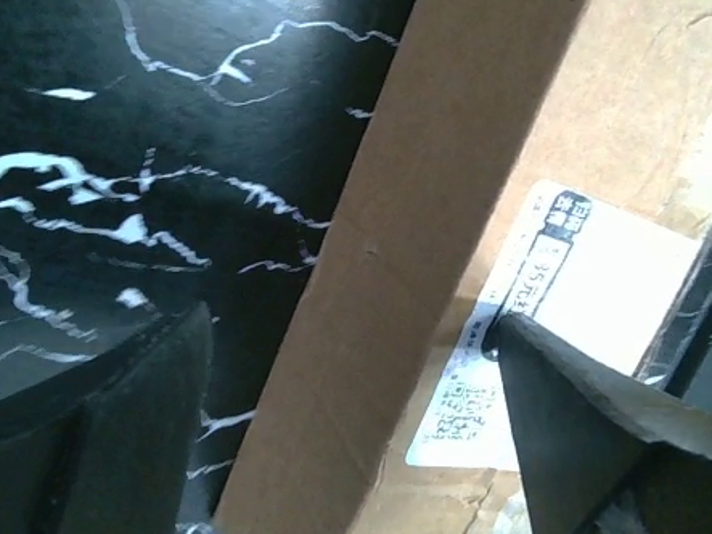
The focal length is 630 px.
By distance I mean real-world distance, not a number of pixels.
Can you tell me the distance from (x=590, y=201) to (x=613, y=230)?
0.48 inches

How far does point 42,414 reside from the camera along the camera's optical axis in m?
0.083

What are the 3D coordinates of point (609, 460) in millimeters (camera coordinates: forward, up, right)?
(87, -27, 35)

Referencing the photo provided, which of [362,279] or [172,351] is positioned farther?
[362,279]

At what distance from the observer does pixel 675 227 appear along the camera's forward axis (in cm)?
15.8

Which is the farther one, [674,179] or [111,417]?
[674,179]

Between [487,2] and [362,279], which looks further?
[362,279]

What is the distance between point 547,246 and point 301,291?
0.291 ft

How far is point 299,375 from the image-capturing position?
0.635 feet

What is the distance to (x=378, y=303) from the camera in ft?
0.537

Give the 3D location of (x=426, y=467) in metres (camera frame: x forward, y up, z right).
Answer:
(0.155, -0.049, 0.017)

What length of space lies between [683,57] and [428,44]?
6.5 centimetres

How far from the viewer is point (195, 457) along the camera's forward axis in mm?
215

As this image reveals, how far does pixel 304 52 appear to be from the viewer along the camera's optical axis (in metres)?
0.175

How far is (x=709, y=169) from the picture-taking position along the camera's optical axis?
156 mm

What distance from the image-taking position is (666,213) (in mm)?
155

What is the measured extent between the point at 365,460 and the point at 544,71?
9.9 cm

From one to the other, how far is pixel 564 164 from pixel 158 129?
0.105 meters

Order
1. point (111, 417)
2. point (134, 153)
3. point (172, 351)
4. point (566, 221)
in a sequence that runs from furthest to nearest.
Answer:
point (134, 153), point (566, 221), point (172, 351), point (111, 417)

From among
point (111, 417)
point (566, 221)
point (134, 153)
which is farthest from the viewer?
point (134, 153)

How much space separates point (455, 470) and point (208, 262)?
0.302 ft

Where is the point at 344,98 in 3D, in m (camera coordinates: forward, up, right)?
(0.186, 0.050, -0.003)

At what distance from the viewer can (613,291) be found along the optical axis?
0.158 m
